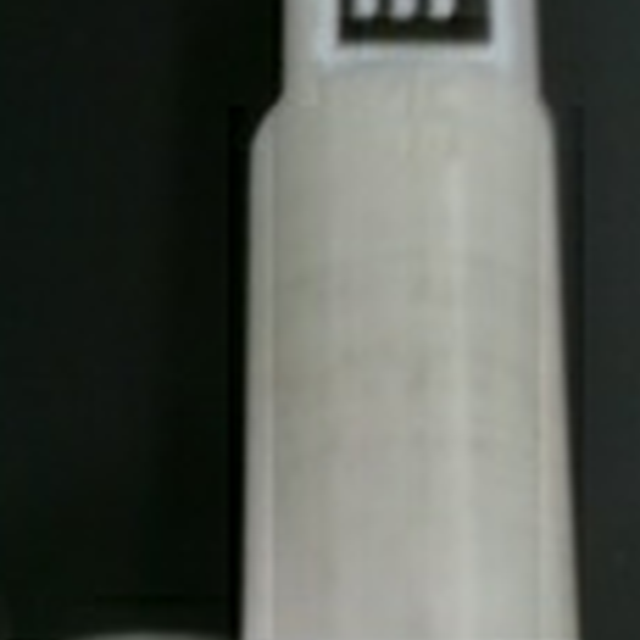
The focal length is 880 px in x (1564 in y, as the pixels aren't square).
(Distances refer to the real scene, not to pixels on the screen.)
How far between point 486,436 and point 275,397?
0.084ft

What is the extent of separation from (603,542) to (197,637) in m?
0.07

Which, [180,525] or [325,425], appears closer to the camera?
[325,425]

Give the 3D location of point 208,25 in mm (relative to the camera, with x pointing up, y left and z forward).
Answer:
(28, 19, 145)

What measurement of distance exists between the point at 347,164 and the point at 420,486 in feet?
0.07

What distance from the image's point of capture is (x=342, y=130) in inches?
4.12

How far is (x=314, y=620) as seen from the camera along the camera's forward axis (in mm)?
102

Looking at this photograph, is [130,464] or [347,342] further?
[130,464]

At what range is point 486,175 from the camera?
104 mm

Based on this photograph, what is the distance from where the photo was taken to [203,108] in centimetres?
14.4

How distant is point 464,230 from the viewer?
102mm

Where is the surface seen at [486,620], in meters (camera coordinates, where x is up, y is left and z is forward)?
(-0.018, -0.018, 0.097)

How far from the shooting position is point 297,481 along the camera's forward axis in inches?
4.10

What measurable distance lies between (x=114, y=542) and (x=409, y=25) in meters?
0.07

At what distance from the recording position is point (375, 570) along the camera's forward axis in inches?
3.87

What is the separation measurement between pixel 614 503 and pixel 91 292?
0.283 feet

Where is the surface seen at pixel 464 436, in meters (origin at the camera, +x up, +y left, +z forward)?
(-0.007, -0.016, 0.098)

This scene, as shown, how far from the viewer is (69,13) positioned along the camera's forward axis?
144 mm

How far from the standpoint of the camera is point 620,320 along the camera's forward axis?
5.68 inches

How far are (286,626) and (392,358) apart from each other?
0.02 m
